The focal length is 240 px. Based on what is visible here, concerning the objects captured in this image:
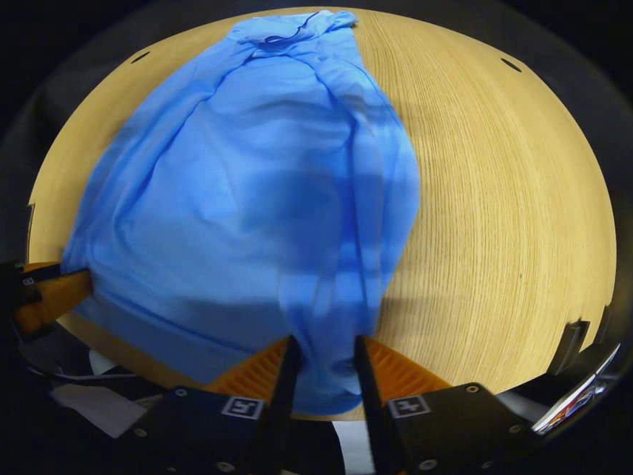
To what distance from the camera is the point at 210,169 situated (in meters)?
0.14

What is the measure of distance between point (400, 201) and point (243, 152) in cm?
10.8

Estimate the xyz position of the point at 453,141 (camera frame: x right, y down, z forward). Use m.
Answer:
(0.113, -0.092, 0.152)

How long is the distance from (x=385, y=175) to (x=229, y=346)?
160 millimetres

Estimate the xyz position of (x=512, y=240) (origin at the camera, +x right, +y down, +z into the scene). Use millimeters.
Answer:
(157, 2, 136)

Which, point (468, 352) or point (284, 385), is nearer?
point (284, 385)

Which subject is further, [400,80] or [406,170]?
[400,80]

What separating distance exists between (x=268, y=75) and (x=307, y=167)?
0.13m

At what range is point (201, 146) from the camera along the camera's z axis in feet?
0.47

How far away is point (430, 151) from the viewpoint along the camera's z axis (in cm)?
15.0

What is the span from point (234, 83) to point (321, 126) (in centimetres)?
11.4

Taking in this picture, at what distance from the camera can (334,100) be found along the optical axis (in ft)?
0.47

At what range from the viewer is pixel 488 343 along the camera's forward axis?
0.12m

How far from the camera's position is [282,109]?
147 millimetres

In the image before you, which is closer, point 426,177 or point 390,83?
point 426,177

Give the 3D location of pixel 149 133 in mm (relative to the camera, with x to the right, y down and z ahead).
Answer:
(-143, -102, 139)

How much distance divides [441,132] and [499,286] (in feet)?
0.48

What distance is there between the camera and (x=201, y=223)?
0.445 feet

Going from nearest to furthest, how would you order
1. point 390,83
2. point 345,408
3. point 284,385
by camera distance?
point 284,385 < point 345,408 < point 390,83

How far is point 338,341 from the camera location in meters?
0.12

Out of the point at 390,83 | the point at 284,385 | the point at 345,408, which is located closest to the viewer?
the point at 284,385

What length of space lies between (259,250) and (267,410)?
0.10 meters

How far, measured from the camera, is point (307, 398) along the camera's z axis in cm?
12.1
